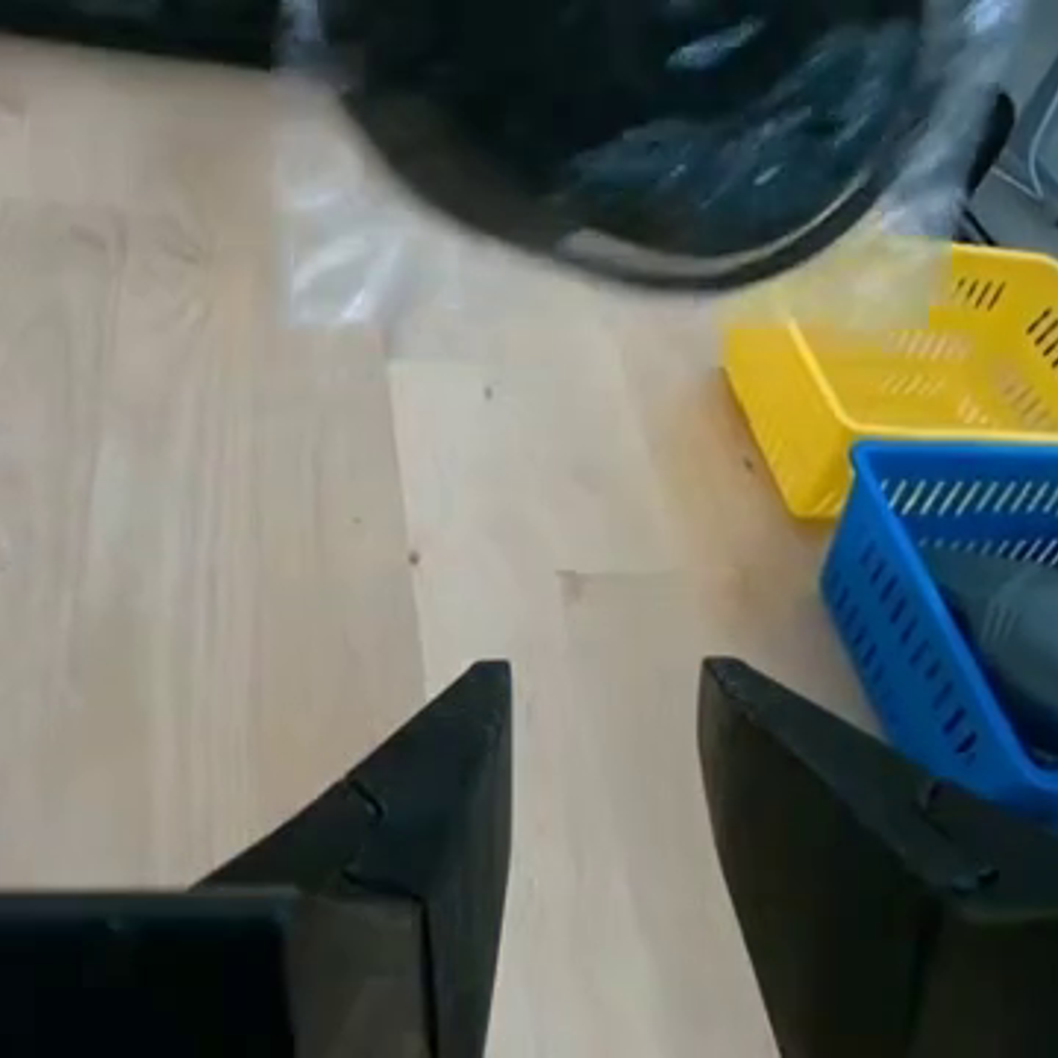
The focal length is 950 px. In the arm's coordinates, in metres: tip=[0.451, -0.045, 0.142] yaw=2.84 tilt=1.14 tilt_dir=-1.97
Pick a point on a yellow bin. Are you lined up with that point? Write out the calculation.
Yellow bin: at (1018, 368)
Spot straight below the gripper: (431, 1057)
Offset right in the picture ≈ 0.231 m
Offset up in the picture ≈ 0.268 m
Picture right, in the arm's axes = (cos(yaw), sin(yaw)) = (cos(2.84), sin(2.84)) = (-0.955, 0.297)
Picture up, in the arm's axes = (-sin(yaw), cos(yaw)) = (-0.297, -0.955)
Move = offset right × picture right + offset up × picture up = 0.231 × (-0.955, 0.297) + 0.268 × (-0.297, -0.955) = (-0.300, -0.187) m
Target = tip + move = (0.451, -0.045) + (-0.300, -0.187) = (0.151, -0.232) m
Length of the move = √((-0.300)² + (-0.187)²) = 0.354 m
Lined up (within 0.02 m)? 0.354 ≥ 0.02, so no
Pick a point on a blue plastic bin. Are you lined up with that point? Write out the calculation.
Blue plastic bin: at (1012, 501)
Spot straight below the gripper: (431, 1057)
Offset right in the picture ≈ 0.178 m
Offset up in the picture ≈ 0.164 m
Picture right, in the arm's axes = (cos(yaw), sin(yaw)) = (cos(2.84), sin(2.84)) = (-0.955, 0.297)
Picture up, in the arm's axes = (-sin(yaw), cos(yaw)) = (-0.297, -0.955)
Move = offset right × picture right + offset up × picture up = 0.178 × (-0.955, 0.297) + 0.164 × (-0.297, -0.955) = (-0.219, -0.104) m
Target = tip + move = (0.451, -0.045) + (-0.219, -0.104) = (0.232, -0.149) m
Length of the move = √((-0.219)² + (-0.104)²) = 0.242 m
Lined up (within 0.02 m)? 0.242 ≥ 0.02, so no
